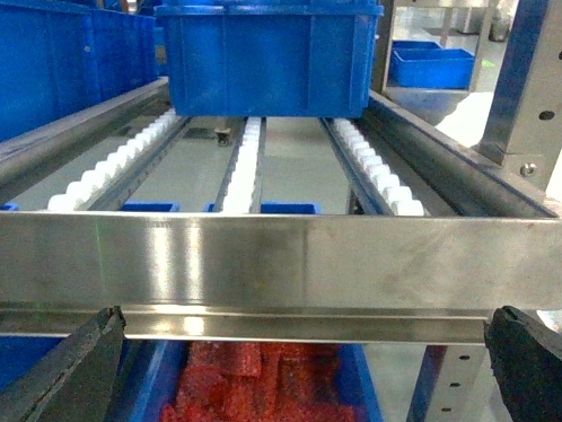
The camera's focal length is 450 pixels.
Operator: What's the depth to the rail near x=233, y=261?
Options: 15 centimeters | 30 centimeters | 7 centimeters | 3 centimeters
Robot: 30 centimeters
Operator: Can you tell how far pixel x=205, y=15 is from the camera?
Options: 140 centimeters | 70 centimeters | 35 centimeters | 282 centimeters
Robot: 70 centimeters
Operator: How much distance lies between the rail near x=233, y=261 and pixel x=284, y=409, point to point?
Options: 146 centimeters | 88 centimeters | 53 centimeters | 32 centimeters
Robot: 53 centimeters
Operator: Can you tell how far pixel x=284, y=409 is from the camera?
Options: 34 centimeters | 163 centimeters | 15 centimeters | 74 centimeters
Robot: 74 centimeters
